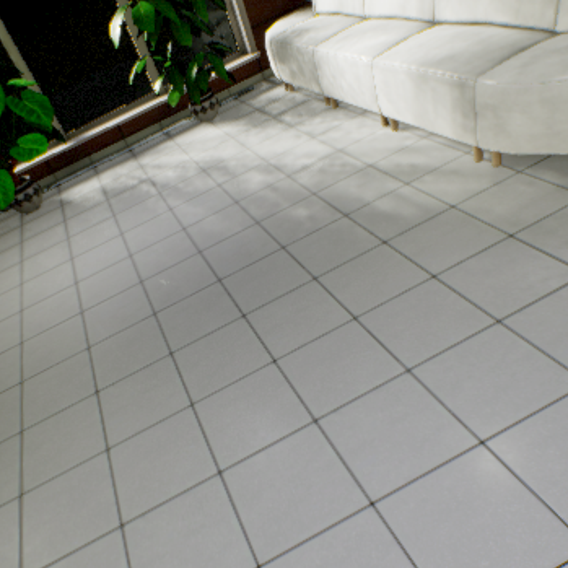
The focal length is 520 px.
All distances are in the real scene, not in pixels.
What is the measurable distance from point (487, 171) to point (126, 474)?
9.76 ft

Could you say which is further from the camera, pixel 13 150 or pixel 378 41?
pixel 13 150

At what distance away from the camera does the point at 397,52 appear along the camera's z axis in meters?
4.25

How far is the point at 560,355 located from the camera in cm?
232

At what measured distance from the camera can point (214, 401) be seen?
267cm

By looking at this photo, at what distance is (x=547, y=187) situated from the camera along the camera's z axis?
11.0 ft

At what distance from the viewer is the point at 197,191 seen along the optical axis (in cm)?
495

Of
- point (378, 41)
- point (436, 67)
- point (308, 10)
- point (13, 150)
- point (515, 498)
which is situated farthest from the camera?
point (308, 10)

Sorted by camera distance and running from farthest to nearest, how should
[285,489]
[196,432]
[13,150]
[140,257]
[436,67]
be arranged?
1. [13,150]
2. [140,257]
3. [436,67]
4. [196,432]
5. [285,489]

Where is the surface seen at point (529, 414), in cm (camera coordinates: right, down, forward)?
(97, 53, 213)

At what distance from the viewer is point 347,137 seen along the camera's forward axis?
4860mm

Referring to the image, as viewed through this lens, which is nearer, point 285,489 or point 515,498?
point 515,498

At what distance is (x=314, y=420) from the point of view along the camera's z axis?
94.1 inches

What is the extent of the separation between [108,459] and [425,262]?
207 cm

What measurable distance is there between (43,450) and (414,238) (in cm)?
252

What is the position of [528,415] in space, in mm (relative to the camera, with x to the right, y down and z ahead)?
(966, 538, 2122)

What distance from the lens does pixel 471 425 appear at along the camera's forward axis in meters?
2.15

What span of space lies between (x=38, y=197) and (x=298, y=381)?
4616 millimetres

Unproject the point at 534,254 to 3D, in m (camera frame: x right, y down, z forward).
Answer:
(1.30, -0.13, 2.89)

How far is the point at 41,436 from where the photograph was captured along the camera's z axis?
9.28 feet

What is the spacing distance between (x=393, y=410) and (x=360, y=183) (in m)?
2.22

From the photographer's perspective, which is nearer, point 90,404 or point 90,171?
point 90,404

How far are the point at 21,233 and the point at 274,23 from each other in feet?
13.4
